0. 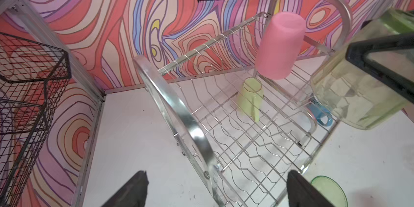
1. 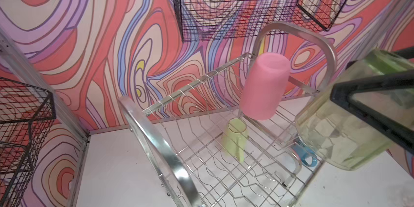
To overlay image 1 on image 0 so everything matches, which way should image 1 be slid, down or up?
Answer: up
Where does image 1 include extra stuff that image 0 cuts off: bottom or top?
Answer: top
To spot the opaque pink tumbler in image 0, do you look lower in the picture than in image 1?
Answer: no
